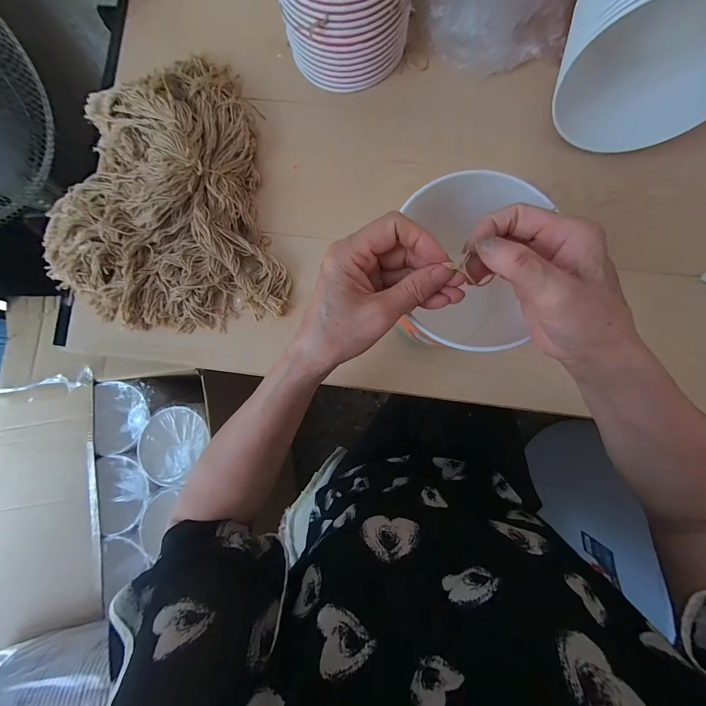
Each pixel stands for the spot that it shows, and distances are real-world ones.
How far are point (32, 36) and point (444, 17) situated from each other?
0.810 metres

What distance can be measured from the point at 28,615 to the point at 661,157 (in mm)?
1501

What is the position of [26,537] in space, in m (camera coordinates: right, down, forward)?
(-0.771, 0.435, 0.725)

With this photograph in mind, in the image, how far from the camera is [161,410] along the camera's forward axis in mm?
689

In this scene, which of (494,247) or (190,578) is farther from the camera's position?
(190,578)

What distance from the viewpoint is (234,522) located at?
0.297m

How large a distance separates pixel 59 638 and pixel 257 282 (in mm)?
768

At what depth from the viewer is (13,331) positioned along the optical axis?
0.752 metres

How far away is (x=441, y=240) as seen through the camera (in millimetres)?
318

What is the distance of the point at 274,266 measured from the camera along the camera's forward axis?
405mm

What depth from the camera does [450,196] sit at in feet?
0.980

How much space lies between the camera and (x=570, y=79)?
1.259ft

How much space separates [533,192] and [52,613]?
129.6 cm

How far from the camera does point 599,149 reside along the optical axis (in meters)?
0.399

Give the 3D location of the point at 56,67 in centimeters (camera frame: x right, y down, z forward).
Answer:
(-62.7, -60.3, 64.9)

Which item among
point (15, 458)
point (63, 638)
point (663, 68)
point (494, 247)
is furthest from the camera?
point (15, 458)

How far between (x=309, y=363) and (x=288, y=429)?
0.277 feet

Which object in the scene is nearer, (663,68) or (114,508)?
(663,68)

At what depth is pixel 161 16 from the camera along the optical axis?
460mm

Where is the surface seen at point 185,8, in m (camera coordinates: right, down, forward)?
(-0.256, -0.527, 0.469)

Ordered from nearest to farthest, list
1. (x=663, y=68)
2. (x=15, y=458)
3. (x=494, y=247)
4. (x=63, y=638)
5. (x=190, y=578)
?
1. (x=494, y=247)
2. (x=190, y=578)
3. (x=663, y=68)
4. (x=63, y=638)
5. (x=15, y=458)

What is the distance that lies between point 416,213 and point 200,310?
29.9 cm

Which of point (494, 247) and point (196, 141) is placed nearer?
point (494, 247)
